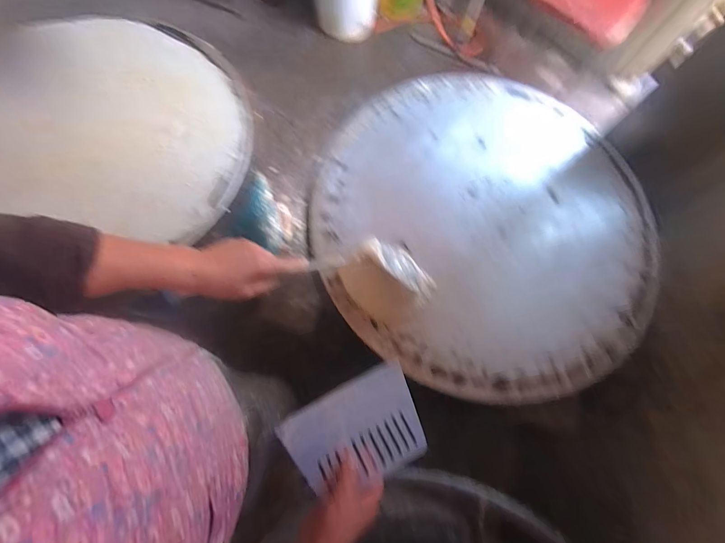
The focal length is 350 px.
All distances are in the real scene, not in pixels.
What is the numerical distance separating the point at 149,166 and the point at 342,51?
4.925 ft

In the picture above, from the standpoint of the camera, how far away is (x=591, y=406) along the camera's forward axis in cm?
87.6

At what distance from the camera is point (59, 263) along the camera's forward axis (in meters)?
0.298

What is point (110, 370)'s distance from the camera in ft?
0.875

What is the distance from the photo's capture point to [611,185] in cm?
66.8

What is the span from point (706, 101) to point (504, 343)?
0.857m

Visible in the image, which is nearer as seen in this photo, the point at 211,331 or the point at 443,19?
the point at 211,331

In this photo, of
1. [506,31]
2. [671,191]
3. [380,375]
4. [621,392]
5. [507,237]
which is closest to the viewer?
[380,375]

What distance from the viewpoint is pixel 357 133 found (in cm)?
67.3

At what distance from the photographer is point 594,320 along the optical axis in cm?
57.1

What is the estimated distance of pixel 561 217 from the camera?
0.632 metres

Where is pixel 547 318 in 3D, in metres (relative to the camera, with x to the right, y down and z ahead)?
(0.303, 0.076, 0.568)

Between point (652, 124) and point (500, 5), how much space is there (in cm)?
104.6

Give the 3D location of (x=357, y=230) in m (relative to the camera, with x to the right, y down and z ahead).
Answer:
(-0.009, -0.073, 0.616)

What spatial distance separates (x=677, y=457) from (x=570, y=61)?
1767mm

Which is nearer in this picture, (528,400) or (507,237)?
(528,400)

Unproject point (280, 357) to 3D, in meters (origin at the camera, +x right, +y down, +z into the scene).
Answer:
(-0.296, 0.309, 1.248)

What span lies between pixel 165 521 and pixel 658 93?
1270mm

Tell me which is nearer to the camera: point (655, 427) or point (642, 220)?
point (642, 220)

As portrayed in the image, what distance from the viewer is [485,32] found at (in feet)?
5.562

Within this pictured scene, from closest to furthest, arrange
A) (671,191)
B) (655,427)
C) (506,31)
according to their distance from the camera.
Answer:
1. (655,427)
2. (671,191)
3. (506,31)

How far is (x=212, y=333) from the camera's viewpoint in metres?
1.103

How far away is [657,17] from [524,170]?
1495 mm
